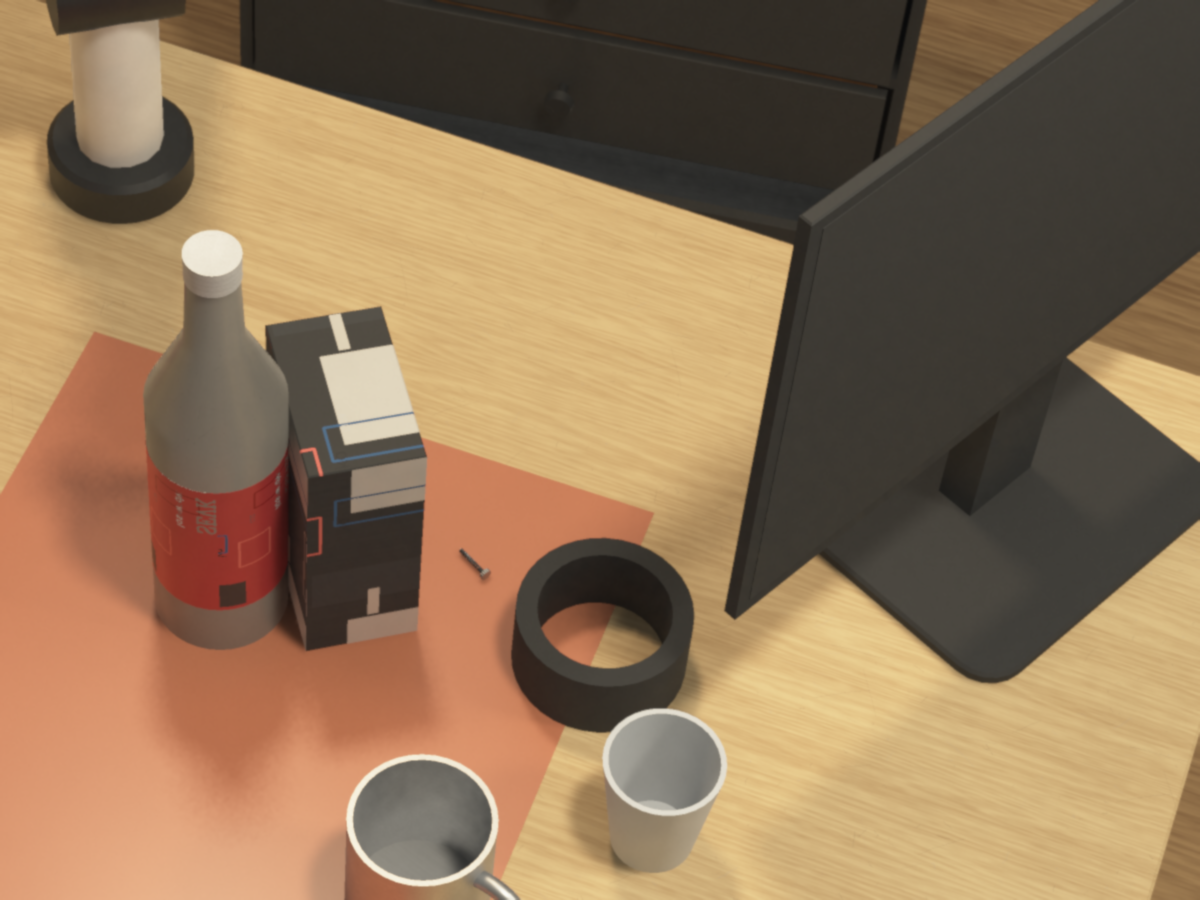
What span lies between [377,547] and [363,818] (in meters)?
0.154

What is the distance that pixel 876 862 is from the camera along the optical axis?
180.5 cm

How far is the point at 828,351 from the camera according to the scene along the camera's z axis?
1.584 m

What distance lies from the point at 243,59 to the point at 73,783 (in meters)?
1.406

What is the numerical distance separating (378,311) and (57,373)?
0.265m

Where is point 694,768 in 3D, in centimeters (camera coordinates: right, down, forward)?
(5.1, 17.2, 177.9)

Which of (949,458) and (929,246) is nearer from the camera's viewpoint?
(929,246)

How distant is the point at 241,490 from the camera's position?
1.738 metres

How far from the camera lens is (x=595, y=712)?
1824 millimetres

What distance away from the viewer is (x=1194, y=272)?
3.242 m

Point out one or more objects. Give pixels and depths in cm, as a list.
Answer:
- bolt [482, 571]: 189.2 cm
- bottle [217, 463]: 171.4 cm

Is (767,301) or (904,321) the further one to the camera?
(767,301)

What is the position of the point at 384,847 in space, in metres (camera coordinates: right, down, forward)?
(-0.117, 0.215, 1.781)

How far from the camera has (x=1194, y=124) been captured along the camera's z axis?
5.779 feet

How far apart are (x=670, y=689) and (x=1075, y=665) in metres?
0.241

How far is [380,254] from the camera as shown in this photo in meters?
2.039

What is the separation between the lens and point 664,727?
5.800ft

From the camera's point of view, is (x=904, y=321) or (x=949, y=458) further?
(x=949, y=458)
